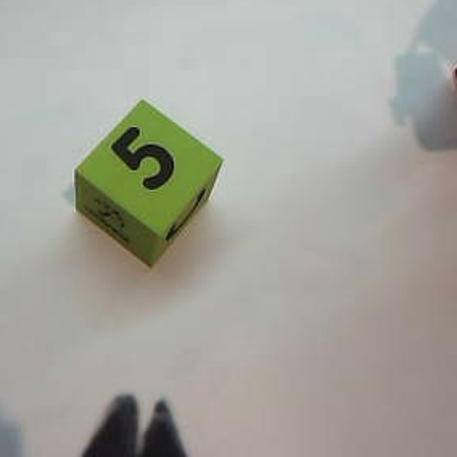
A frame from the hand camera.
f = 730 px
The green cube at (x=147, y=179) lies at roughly 13.4 inches from the camera.
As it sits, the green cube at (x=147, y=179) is 2.1 inches tall.
